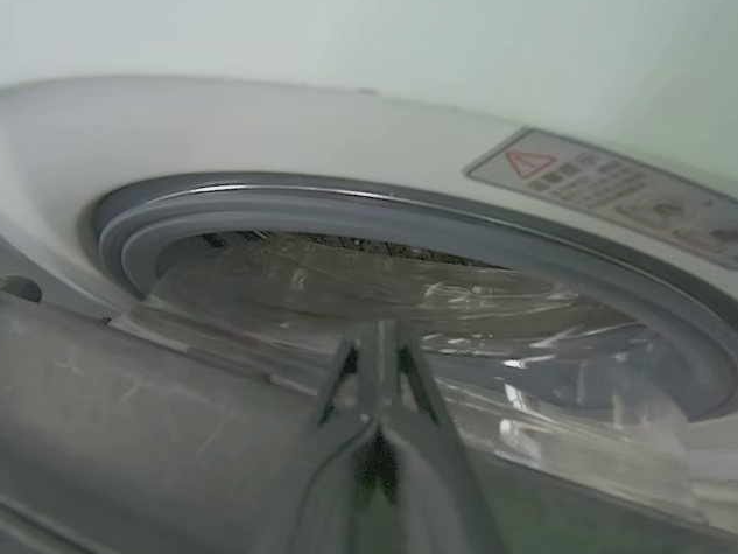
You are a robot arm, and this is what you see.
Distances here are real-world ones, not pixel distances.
how far the spot at pixel (71, 55) from the spot at pixel (445, 15)
No need to be exact. Write numbers in words. -> seventy-nine millimetres
What depth would a depth sensor at the camera report for the spot at pixel (194, 20)? No need to be exact. Write numbers in words. -> one hundred four millimetres
ok so the spot at pixel (445, 15) and the spot at pixel (143, 46), which one is further away from the camera in this shot -> the spot at pixel (143, 46)
Tell me if the spot at pixel (71, 55) is nearer to the camera than 160 millimetres. Reply YES or NO. -> YES
What's the camera's distance to the spot at pixel (142, 51)? No need to be exact. Write numbers in words. -> one hundred fourteen millimetres
Guess how far the spot at pixel (420, 4) is from the lens. No need to be exact. Write numbers in words. -> ninety millimetres
what depth is the spot at pixel (462, 51) at
No need to be exact. Write numbers in words. -> ninety-six millimetres
